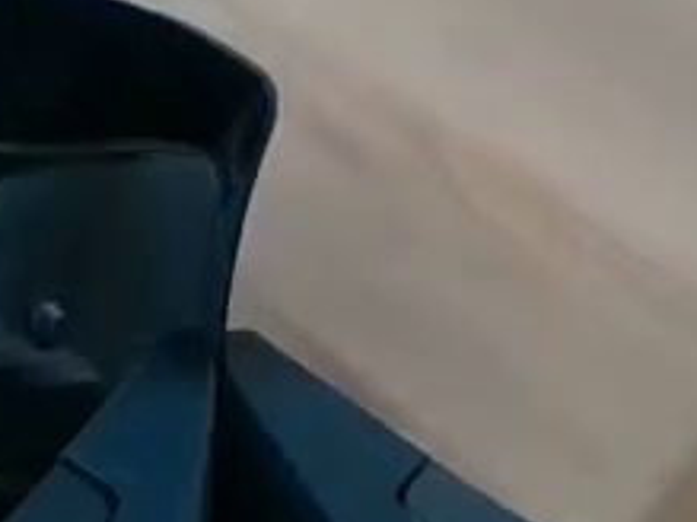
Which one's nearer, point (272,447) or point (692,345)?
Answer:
point (272,447)
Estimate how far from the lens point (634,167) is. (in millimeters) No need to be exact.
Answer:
181 millimeters
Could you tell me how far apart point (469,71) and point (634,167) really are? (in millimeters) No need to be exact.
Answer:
31 millimeters
